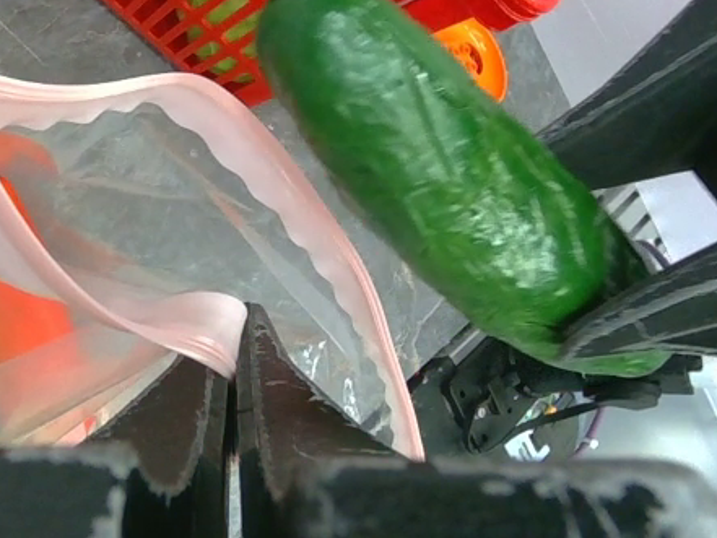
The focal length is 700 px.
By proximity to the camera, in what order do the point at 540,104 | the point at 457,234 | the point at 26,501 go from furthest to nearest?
1. the point at 540,104
2. the point at 457,234
3. the point at 26,501

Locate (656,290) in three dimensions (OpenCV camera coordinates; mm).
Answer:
(65, 4, 169)

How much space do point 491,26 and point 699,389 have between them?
2.144 feet

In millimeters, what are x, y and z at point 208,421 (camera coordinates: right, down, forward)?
(-19, 19, 88)

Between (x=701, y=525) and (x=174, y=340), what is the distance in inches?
3.75

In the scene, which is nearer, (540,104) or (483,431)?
(483,431)

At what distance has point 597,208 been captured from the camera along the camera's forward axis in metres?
0.173

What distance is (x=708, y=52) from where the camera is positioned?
18.3 centimetres

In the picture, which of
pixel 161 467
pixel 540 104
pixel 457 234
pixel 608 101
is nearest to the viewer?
pixel 161 467

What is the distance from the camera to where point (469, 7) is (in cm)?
30.9

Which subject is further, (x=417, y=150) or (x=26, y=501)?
(x=417, y=150)

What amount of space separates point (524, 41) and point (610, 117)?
61.3 cm

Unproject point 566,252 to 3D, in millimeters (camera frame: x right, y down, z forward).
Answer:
(45, -4, 165)

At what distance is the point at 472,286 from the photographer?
0.532ft

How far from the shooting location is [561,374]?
1.960 ft

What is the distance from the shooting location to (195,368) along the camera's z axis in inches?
4.11

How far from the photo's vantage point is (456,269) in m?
0.157

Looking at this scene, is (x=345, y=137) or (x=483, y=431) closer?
(x=345, y=137)

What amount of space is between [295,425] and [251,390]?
1.3 centimetres

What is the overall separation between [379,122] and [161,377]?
0.065m

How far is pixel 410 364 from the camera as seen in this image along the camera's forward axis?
55.9cm

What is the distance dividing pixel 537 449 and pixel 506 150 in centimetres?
53.0

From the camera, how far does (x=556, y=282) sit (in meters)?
0.166
